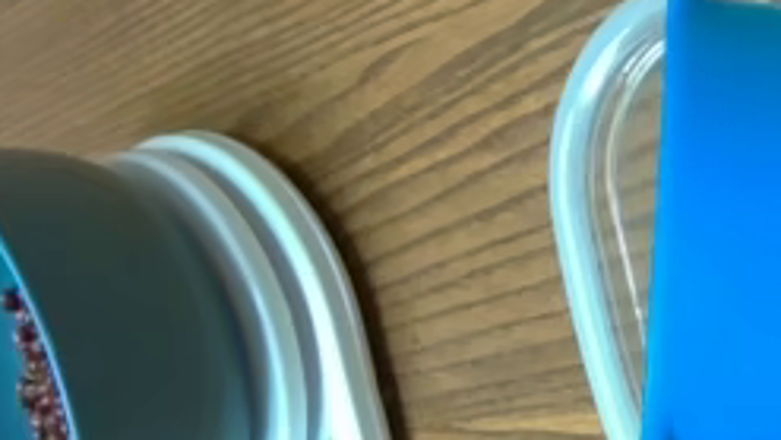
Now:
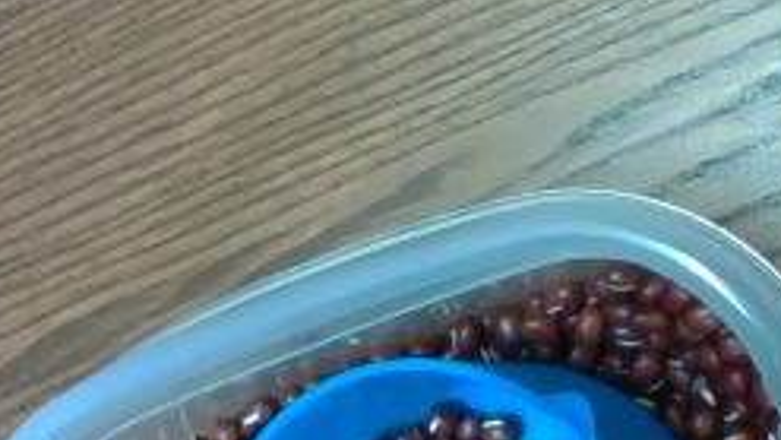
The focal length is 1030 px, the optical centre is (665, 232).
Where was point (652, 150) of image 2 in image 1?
out of view
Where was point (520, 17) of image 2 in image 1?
out of view
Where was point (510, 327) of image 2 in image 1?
out of view
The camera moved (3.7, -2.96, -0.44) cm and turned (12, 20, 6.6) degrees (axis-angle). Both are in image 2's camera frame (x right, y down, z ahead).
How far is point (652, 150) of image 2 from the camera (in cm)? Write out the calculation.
Same point in image 1: out of view, so can't triangulate
Estimated depth ~ 22.5 cm
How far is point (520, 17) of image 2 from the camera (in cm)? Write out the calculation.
Same point in image 1: out of view, so can't triangulate
Estimated depth ~ 23.1 cm
